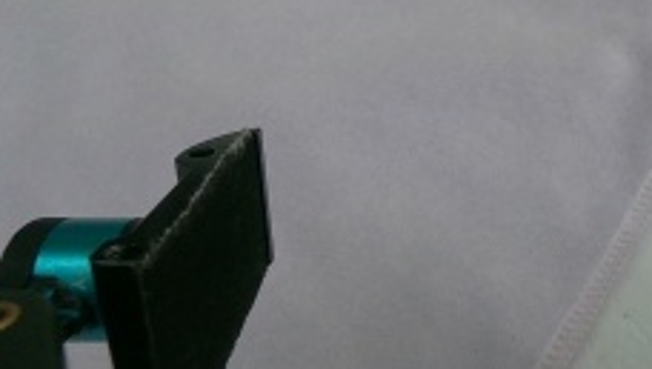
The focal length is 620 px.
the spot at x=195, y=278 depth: 8 cm.
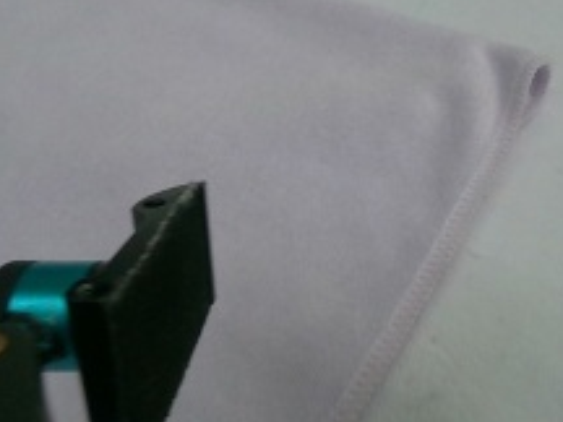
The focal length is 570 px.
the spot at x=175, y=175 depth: 21 cm.
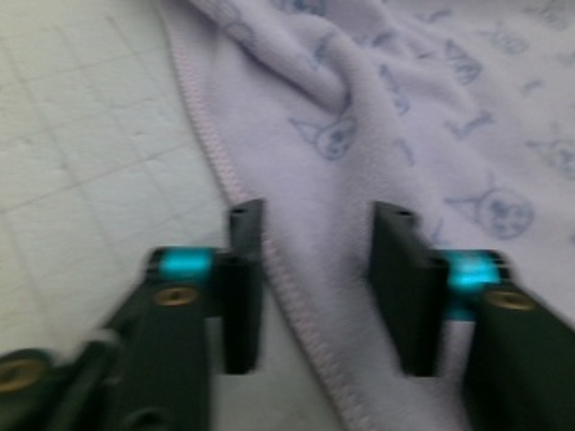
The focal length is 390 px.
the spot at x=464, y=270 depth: 7 cm.
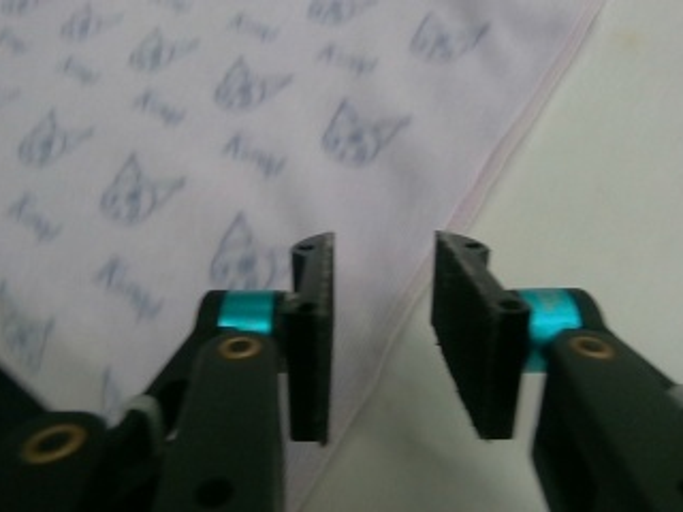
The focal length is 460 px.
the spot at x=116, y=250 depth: 16 cm.
